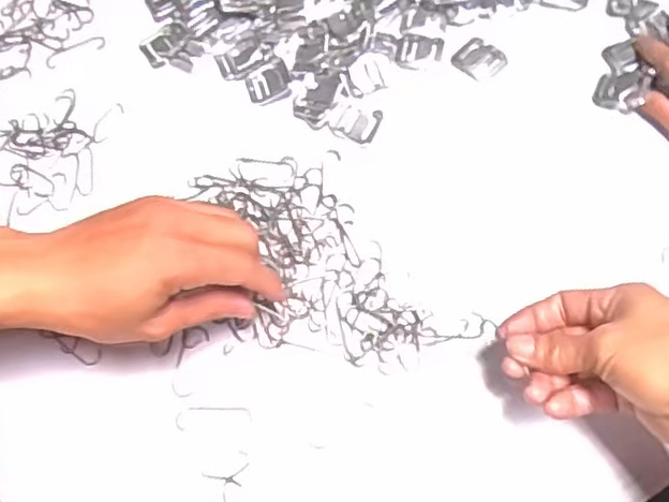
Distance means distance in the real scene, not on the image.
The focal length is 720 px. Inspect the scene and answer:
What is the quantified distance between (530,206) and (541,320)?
0.108 m

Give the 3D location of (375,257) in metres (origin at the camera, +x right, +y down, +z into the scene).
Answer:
(0.027, 0.005, 0.463)

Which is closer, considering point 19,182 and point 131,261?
point 131,261

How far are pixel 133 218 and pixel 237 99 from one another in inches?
7.36

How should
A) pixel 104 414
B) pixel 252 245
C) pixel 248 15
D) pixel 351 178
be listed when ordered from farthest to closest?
1. pixel 248 15
2. pixel 351 178
3. pixel 104 414
4. pixel 252 245

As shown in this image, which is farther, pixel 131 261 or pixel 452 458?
pixel 452 458

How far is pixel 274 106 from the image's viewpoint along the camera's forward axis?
51.7cm

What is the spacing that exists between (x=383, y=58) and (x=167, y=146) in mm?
169

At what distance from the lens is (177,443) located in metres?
0.425

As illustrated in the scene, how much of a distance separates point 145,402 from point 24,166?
20.2 centimetres

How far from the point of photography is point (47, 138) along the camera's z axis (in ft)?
1.719

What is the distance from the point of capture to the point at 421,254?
18.15 inches

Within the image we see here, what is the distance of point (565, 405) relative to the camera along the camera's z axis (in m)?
0.354

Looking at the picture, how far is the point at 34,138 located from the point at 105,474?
0.251m

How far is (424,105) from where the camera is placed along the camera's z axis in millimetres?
511

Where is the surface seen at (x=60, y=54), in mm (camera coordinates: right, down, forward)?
(-212, -153, 556)

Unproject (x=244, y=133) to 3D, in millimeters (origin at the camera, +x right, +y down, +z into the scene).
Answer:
(-64, -84, 513)

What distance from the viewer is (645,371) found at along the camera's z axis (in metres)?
0.318

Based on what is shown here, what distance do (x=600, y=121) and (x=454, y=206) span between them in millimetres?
120

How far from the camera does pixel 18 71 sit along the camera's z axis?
1.809 feet

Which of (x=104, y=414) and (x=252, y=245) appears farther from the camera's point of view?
(x=104, y=414)

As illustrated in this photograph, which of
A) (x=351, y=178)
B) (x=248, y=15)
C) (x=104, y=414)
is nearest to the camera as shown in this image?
(x=104, y=414)

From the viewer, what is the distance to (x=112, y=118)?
1.729 ft
